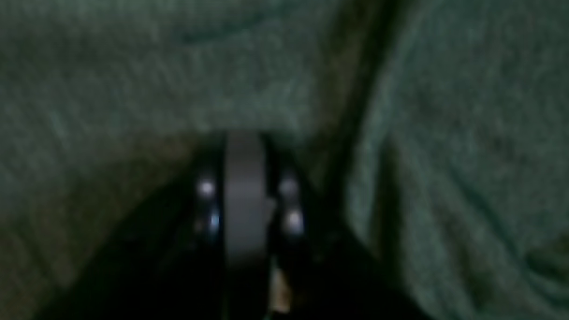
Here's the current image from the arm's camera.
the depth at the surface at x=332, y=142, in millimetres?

122

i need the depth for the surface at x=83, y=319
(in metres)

0.065

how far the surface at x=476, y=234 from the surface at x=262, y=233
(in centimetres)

5.7

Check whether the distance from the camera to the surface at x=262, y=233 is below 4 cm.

no

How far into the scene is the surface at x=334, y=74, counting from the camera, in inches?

4.7

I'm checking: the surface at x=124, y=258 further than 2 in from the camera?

yes

